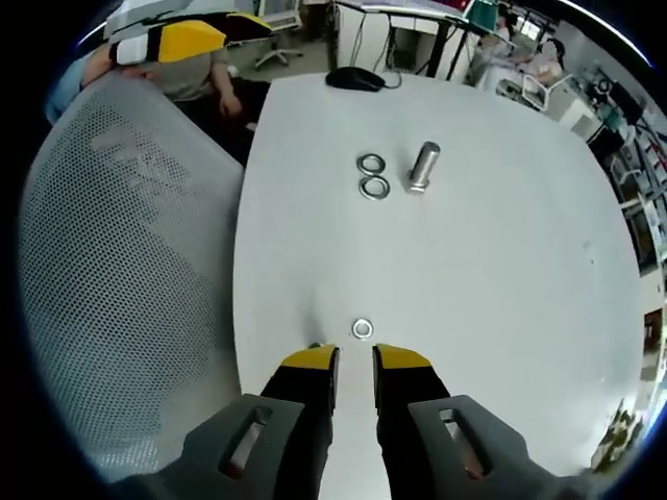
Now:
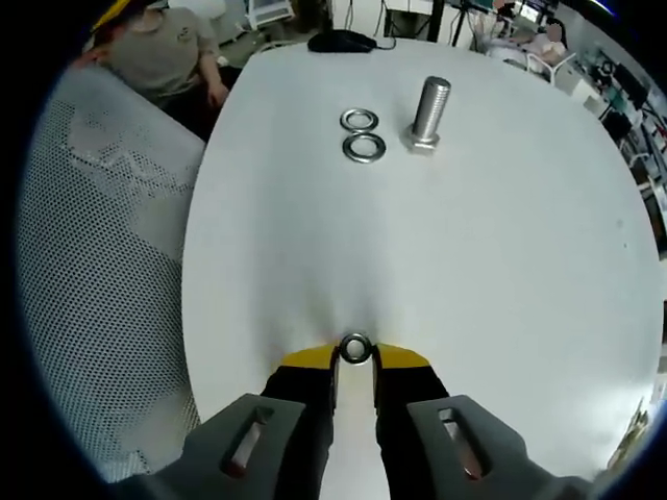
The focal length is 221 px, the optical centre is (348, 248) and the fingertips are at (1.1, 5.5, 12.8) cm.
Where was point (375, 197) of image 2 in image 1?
[382, 226]
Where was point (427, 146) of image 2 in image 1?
[420, 189]
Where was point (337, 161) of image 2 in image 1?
[353, 198]
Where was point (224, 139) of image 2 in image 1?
[261, 167]
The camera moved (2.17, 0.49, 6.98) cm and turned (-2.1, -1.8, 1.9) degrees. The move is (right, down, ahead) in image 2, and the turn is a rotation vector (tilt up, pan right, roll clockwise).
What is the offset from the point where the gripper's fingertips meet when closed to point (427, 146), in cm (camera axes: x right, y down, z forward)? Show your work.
Same point in image 1: (420, 189)
Lens distortion: too large to triangulate
Depth ≈ 15.7 cm
Right of the camera ≈ 6.5 cm
Down from the camera ≈ -8.3 cm
From the fingertips = (right, down, depth) - fingertips = (6.5, -8.3, 15.7) - (1.1, 5.5, 12.8) = (5.4, -13.8, 2.9) cm
Between the fingers? no
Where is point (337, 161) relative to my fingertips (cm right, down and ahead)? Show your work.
Same point in image 1: (353, 198)
Lens distortion: too large to triangulate
Depth ≈ 16.4 cm
Right of the camera ≈ -0.9 cm
Down from the camera ≈ -6.8 cm
From the fingertips = (right, down, depth) - fingertips = (-0.9, -6.8, 16.4) - (1.1, 5.5, 12.8) = (-2.0, -12.3, 3.6) cm
Between the fingers? no
